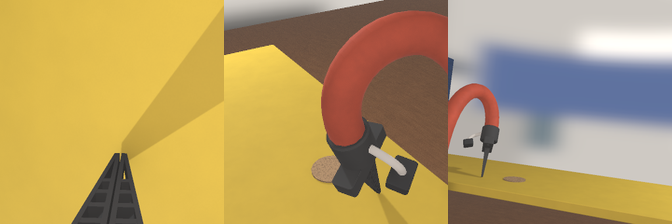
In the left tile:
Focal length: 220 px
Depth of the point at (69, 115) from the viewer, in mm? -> roughly 153 mm
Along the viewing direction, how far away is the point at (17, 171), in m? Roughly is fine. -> roughly 0.20 m
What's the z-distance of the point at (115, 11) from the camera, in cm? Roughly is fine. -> roughly 12 cm
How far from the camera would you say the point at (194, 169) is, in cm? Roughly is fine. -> roughly 12 cm
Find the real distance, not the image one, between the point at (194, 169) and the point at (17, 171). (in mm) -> roughly 146 mm
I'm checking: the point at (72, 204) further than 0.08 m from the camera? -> yes
